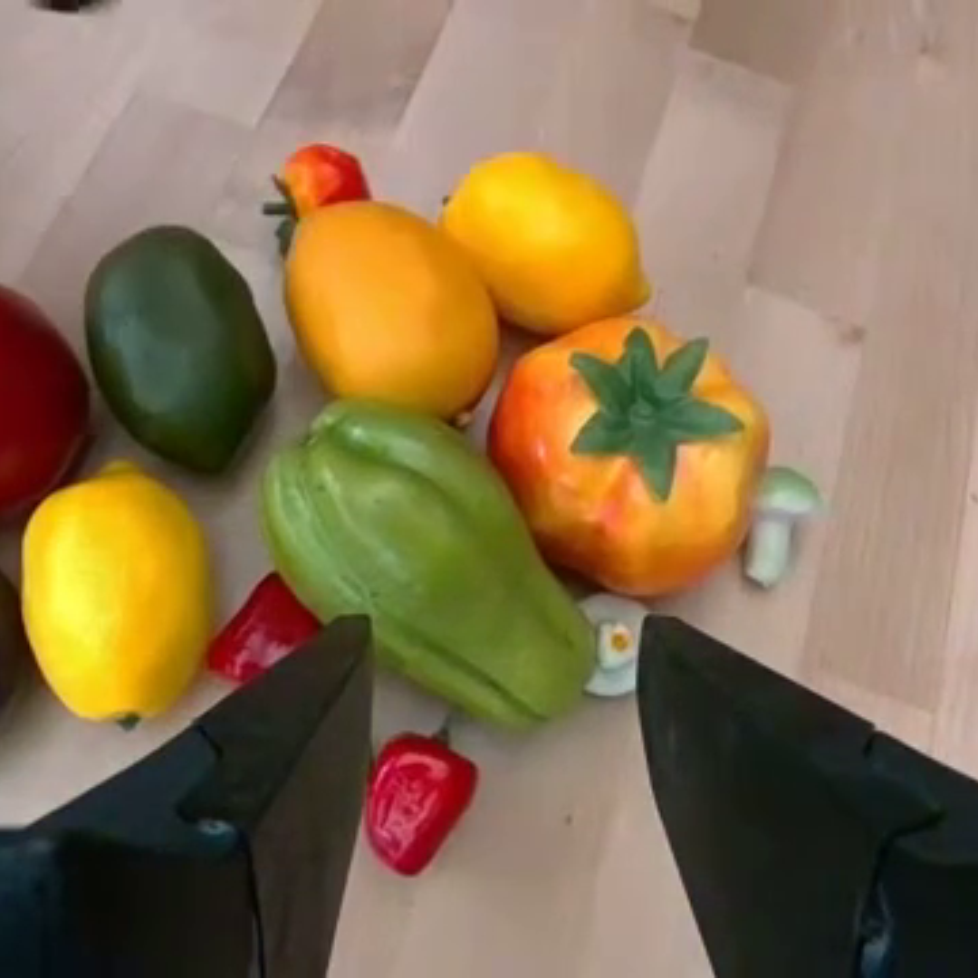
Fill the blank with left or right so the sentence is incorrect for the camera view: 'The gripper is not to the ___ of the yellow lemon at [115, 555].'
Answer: right
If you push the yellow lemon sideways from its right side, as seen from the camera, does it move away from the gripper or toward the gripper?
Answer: away from the gripper
